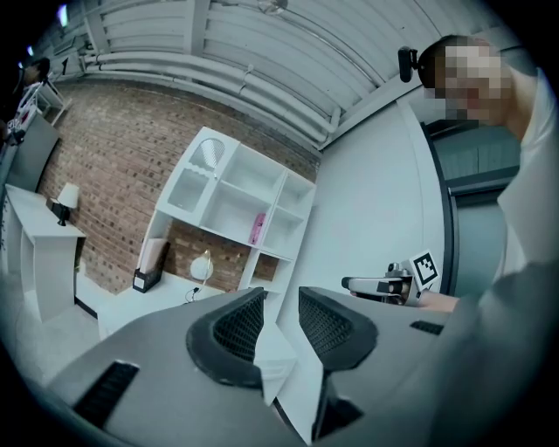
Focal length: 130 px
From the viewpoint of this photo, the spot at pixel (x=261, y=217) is nine hundred sixty-one millimetres away.
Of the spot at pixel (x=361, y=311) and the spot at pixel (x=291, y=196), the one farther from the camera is the spot at pixel (x=291, y=196).
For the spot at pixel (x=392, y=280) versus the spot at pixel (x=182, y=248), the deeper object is the spot at pixel (x=182, y=248).
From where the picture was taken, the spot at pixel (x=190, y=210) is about seven hundred eight millimetres away.
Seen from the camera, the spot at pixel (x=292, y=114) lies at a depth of one thousand ninety-six millimetres.
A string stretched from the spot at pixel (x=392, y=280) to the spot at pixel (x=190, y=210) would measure nine hundred twenty-four millimetres.
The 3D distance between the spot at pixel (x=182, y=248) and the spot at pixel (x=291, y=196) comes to one thousand seventy-six millimetres.
